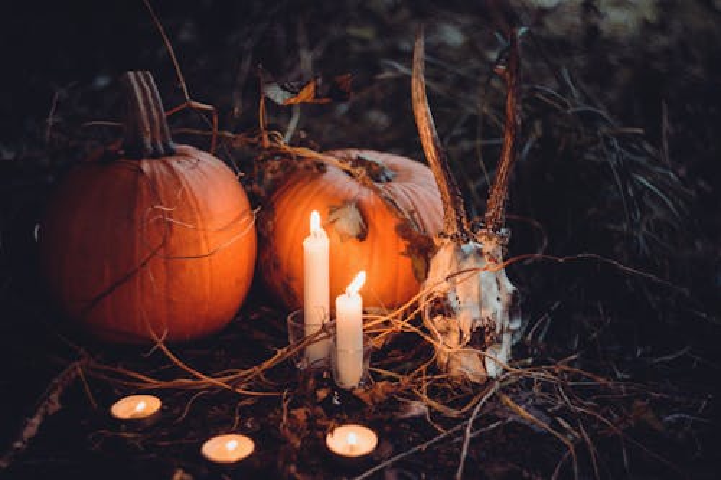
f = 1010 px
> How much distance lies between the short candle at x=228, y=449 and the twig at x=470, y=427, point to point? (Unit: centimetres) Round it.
~19 cm
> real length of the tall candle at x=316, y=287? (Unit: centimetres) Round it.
~13 cm
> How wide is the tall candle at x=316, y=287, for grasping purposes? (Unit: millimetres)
~23 mm
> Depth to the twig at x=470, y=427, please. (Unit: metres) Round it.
~0.80 m
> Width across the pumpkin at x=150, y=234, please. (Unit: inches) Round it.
~8 in
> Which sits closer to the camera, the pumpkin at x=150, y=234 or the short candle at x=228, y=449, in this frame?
the short candle
